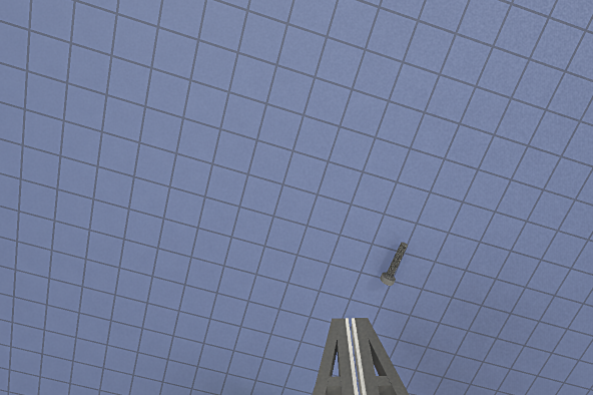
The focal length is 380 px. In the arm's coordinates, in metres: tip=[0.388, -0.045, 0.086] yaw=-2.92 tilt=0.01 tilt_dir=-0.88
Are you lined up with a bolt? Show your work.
Bolt: pixel (393, 267)
Where the gripper would land: (335, 214)
Offset right in the picture ≈ 0.030 m
Offset up in the picture ≈ -0.027 m
Picture right, in the arm's axes = (cos(yaw), sin(yaw)) = (cos(-2.92), sin(-2.92)) = (-0.976, -0.220)
Picture up, in the arm's axes = (-sin(yaw), cos(yaw)) = (0.220, -0.976)
Move = offset right × picture right + offset up × picture up = 0.030 × (-0.976, -0.220) + (-0.027) × (0.220, -0.976) = (-0.035, 0.020) m
Goal = tip + move = (0.388, -0.045) + (-0.035, 0.020) = (0.353, -0.025) m
Length of the move = √((-0.035)² + 0.020²) = 0.040 m
Lined up (within 0.02 m)? 0.040 ≥ 0.02, so no
